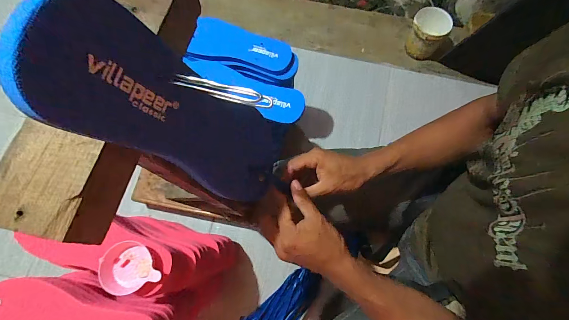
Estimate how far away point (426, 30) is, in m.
0.908
